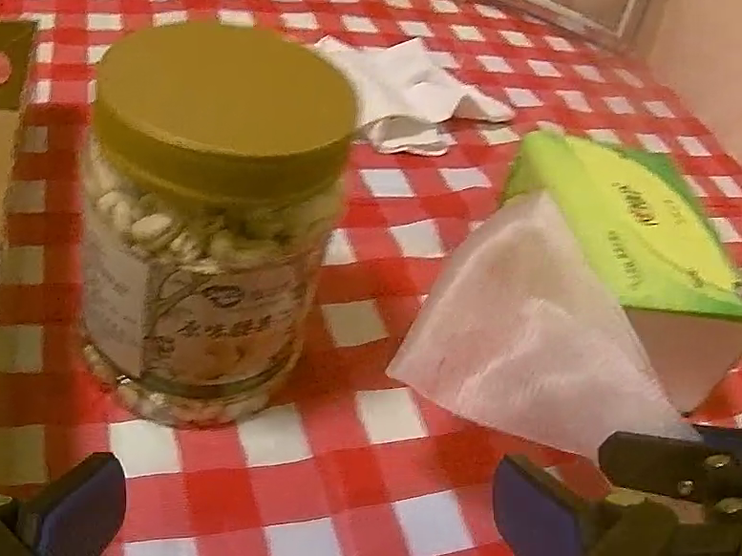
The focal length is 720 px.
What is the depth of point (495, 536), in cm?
26.9
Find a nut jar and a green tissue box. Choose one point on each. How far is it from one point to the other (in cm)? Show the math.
Nut jar: pixel (215, 150), depth ~ 20.0 cm
Green tissue box: pixel (640, 227), depth ~ 29.6 cm
Offset across the image ~ 17.5 cm
Depth offset = 29.6 - 20.0 = 9.6 cm
Distance = sqrt(offset across the image**2 + depth offset**2) = sqrt(17.5**2 + 9.6**2) = 20.0 cm
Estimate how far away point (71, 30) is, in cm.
48.8
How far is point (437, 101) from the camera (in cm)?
47.6
